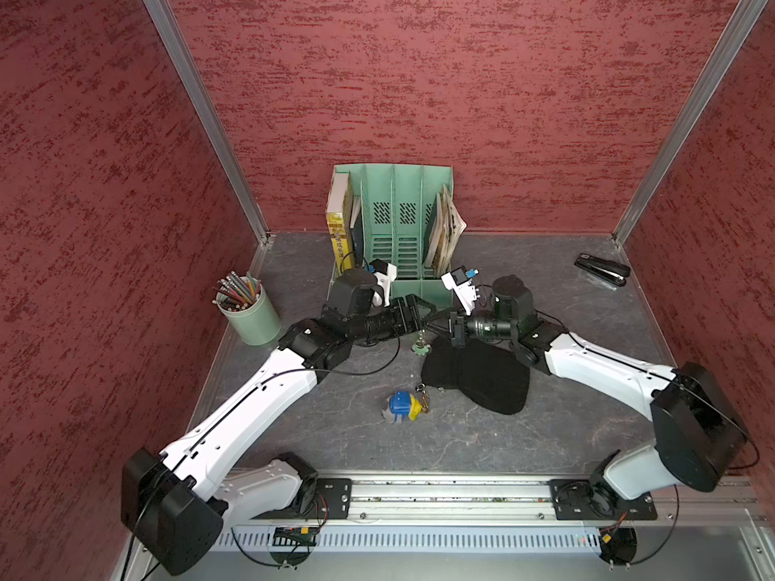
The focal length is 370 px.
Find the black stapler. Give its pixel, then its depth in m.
(618, 273), 1.098 m
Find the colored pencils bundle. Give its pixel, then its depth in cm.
(234, 292), 91.0 cm
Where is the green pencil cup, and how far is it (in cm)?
(258, 323), 91.6 cm
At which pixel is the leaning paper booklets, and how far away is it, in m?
(449, 225), 0.951 m
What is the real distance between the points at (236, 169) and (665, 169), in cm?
120.2
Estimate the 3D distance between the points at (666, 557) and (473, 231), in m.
0.920
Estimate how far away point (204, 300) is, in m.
0.942
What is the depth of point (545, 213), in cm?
120.6
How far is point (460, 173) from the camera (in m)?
1.086
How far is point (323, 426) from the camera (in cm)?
84.8
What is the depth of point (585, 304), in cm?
106.9
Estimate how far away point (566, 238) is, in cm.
123.0
